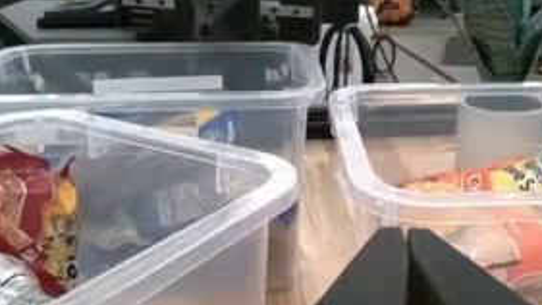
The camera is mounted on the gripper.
| farther item, the spot at pixel (70, 72) vs the spot at pixel (363, 45) | spot at pixel (363, 45) |
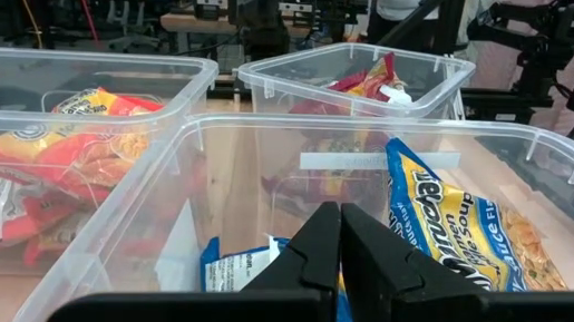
| farther item, the spot at pixel (427, 226) vs the spot at pixel (138, 31) | spot at pixel (138, 31) |
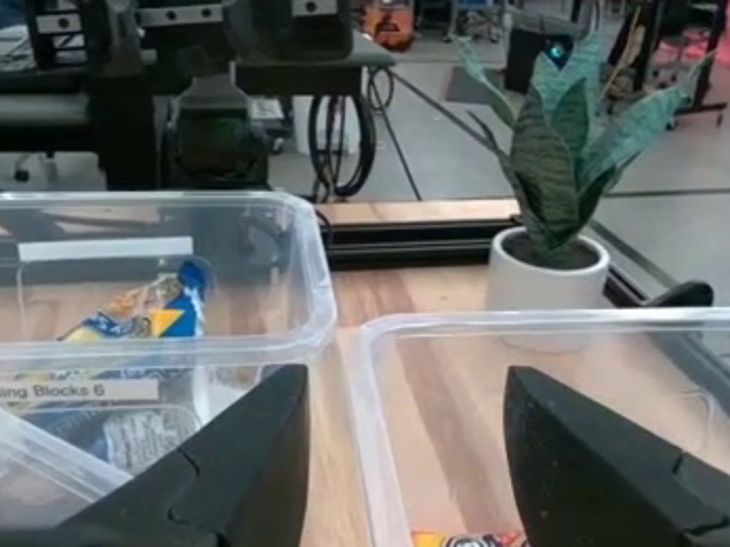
| farther item, the spot at pixel (49, 421) vs the spot at pixel (93, 257) | spot at pixel (93, 257) |
